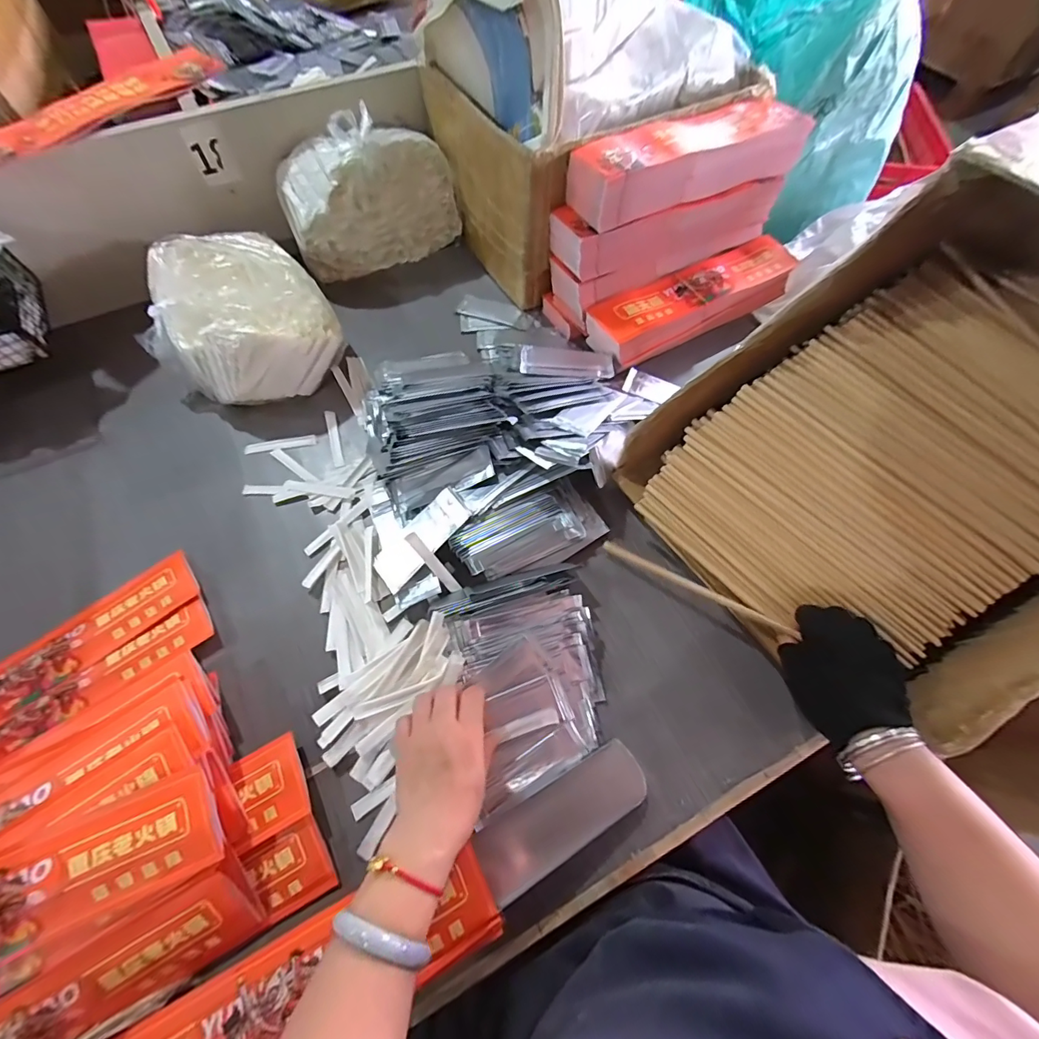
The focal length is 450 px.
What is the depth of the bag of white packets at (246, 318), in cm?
62.1
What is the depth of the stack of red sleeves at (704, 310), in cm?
67.9
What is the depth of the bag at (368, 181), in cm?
70.3
